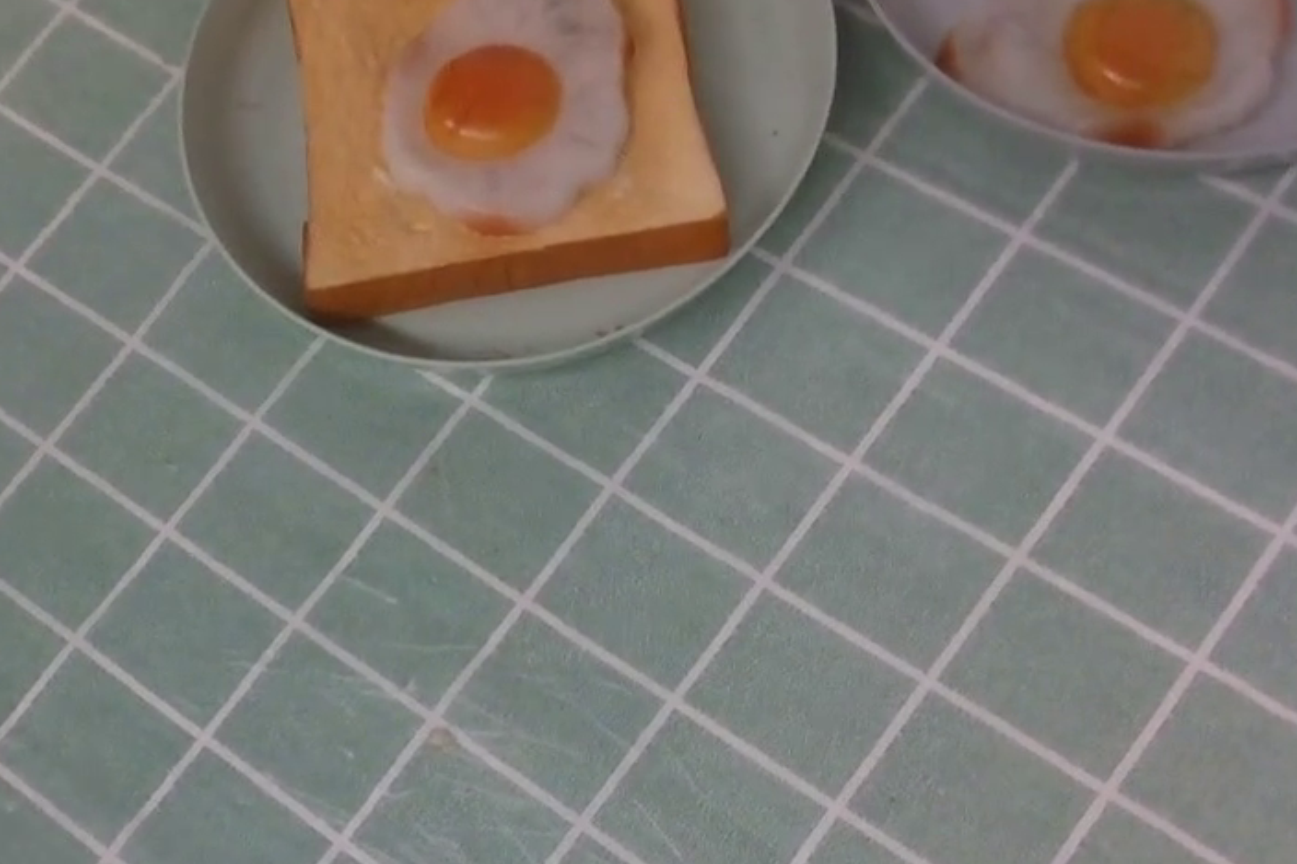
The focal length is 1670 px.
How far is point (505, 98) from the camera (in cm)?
46.7
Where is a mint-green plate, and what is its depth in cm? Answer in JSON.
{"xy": [750, 96], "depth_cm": 47.6}
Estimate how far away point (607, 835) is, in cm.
42.0
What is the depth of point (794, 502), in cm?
44.1
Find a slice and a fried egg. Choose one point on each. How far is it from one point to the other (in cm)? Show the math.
Slice: at (398, 256), depth ≈ 46.4 cm
Fried egg: at (505, 128), depth ≈ 46.3 cm
Offset across the image ≈ 4.6 cm
Depth offset = 46.4 - 46.3 = 0.1 cm
Total distance = √(offset across the image² + depth offset²) = √(4.6² + 0.1²) = 4.6 cm
